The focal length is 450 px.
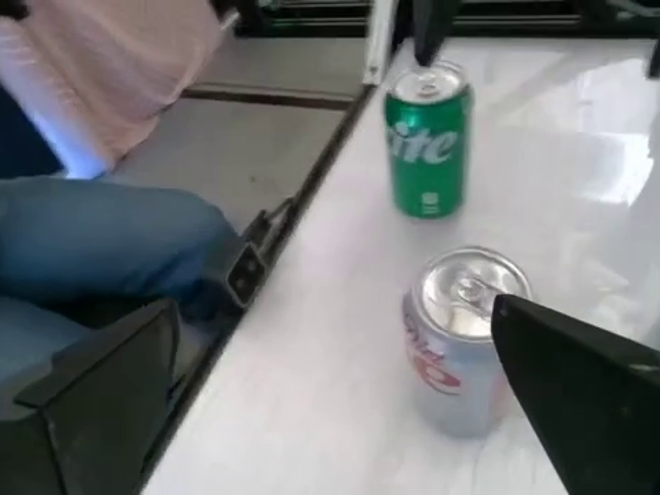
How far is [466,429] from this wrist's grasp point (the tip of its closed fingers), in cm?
20.9

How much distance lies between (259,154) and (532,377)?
1665 millimetres

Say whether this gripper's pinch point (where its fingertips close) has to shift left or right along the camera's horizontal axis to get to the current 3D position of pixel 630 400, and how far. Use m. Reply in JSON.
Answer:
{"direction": "right", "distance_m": 0.044}

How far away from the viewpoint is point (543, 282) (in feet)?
1.141

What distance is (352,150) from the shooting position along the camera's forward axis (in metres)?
0.481

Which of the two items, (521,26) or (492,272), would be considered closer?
(492,272)

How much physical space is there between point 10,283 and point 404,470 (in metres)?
0.622

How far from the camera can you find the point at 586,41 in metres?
0.529

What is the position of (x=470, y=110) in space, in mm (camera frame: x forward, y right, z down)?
(329, 101, -99)

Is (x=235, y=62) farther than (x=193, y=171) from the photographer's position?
Yes

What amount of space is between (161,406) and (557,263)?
0.337m

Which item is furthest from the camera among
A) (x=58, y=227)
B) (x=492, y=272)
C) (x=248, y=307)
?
(x=58, y=227)

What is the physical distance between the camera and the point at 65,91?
5.084ft

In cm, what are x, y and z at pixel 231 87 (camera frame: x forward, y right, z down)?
(203.5, -45.8, -74.4)

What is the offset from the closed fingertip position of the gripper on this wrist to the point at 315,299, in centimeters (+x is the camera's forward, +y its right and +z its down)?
(26.3, -1.5, 2.5)

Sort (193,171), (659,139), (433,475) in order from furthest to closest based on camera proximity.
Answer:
1. (193,171)
2. (659,139)
3. (433,475)

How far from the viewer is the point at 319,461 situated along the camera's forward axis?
0.963 feet

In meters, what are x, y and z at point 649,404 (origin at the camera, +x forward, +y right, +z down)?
(0.069, 0.047, 0.023)

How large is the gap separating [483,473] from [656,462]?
23.6cm

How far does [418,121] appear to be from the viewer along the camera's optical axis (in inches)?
12.51

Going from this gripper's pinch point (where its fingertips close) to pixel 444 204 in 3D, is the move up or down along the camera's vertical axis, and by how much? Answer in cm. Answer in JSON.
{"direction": "up", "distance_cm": 5.4}

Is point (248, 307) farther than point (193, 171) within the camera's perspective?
No

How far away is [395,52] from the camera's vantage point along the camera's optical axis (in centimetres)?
57.4

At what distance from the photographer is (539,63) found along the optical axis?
519 millimetres

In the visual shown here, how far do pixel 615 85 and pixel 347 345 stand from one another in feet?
1.274

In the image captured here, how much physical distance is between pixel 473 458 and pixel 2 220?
2.229ft

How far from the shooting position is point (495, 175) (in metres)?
0.424
